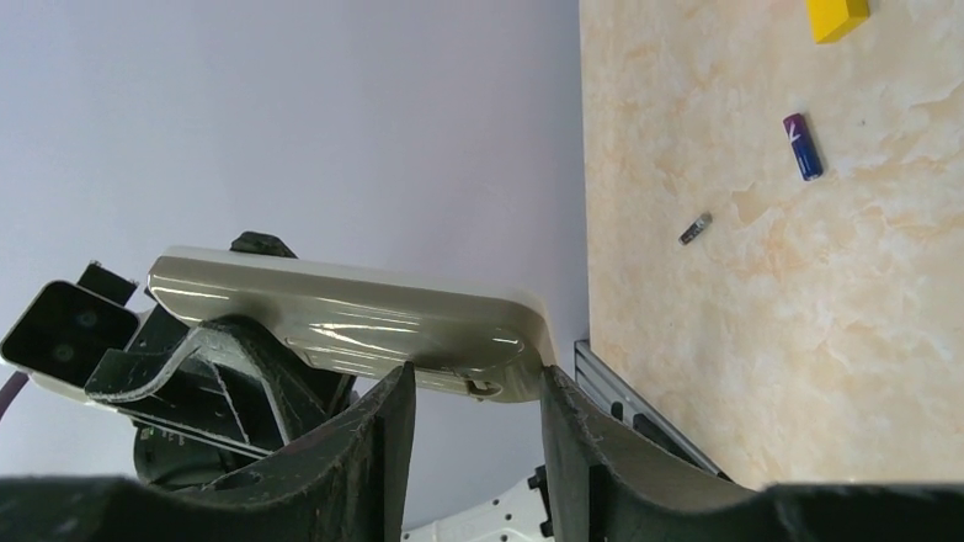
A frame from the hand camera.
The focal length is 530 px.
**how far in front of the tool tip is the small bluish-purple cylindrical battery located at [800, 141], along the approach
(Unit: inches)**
about 8.3 in

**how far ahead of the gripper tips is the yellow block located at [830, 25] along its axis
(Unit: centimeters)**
about 22.5 cm

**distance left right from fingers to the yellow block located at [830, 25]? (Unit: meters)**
right 0.193 m

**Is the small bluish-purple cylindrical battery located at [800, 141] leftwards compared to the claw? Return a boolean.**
false

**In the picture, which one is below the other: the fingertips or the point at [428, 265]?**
the fingertips

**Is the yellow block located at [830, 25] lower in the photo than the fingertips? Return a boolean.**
false

